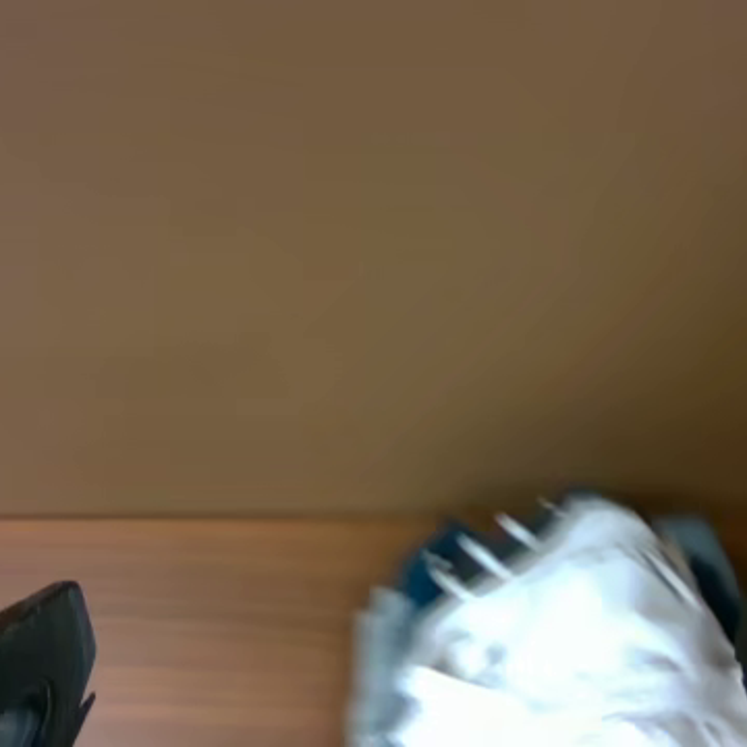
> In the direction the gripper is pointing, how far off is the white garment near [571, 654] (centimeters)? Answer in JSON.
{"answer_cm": 20.4}
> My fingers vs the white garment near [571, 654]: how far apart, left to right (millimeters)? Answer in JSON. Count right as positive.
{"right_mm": 78}
